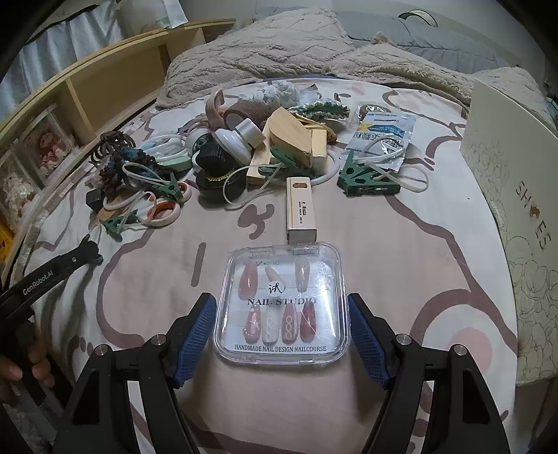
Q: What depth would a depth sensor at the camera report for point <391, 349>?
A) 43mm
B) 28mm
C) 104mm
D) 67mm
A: D) 67mm
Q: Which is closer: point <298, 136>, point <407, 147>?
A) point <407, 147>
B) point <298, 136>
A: B) point <298, 136>
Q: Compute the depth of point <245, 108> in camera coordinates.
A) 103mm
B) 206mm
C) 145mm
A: B) 206mm
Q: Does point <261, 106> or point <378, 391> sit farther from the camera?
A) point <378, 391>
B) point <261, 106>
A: B) point <261, 106>
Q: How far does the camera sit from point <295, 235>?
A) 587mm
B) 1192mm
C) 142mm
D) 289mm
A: C) 142mm
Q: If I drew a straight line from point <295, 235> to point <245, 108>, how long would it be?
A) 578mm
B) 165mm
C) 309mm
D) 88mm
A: B) 165mm
